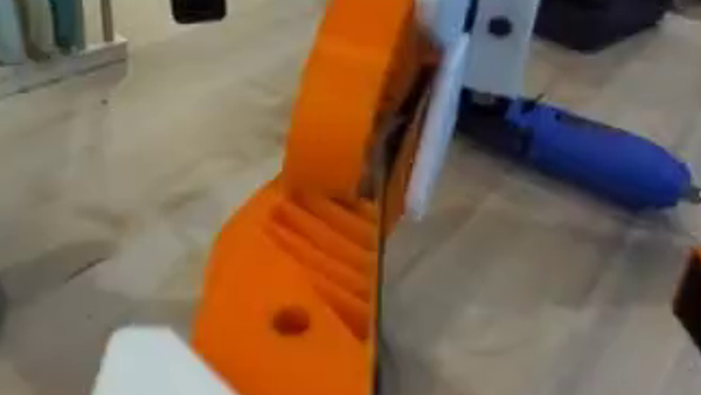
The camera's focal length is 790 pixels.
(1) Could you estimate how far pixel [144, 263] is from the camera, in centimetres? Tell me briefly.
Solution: The camera sees pixel [144, 263] at a depth of 43.4 cm.
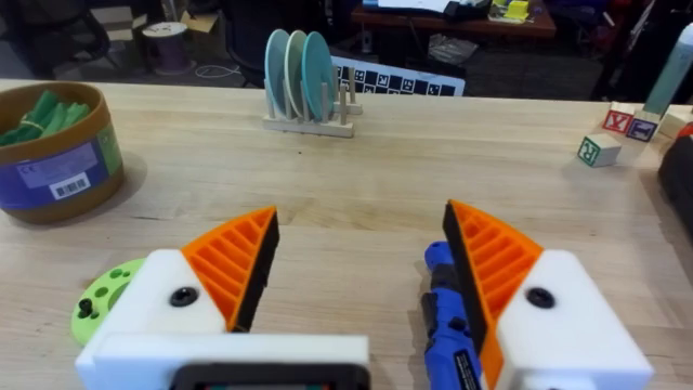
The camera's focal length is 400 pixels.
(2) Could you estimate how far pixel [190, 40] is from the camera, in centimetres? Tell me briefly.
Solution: The camera sees pixel [190, 40] at a depth of 295.9 cm.
